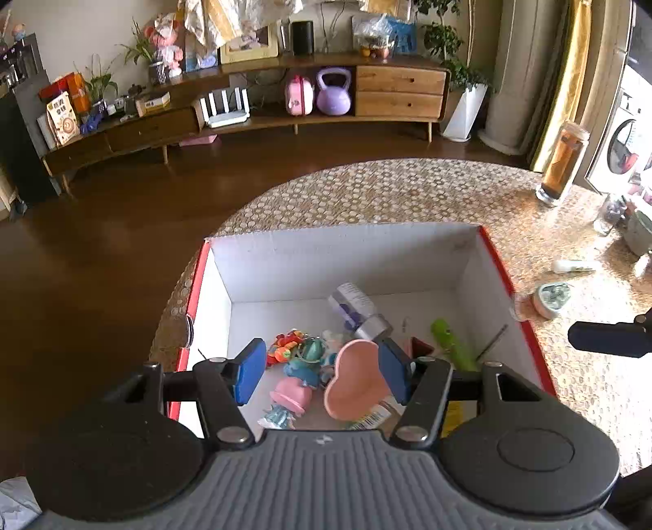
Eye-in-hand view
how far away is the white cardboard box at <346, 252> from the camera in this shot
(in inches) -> Approximately 11.8 in.
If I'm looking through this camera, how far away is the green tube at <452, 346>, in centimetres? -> The green tube at <452, 346> sits about 29.6 cm away.
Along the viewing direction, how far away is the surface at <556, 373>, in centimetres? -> Roughly 27.3 cm from the viewpoint.
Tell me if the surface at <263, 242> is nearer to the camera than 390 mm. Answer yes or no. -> Yes
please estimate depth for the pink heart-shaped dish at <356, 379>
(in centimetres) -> Roughly 25.4 cm.
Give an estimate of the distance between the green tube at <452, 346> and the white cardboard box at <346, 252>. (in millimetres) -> Roughly 150 mm.
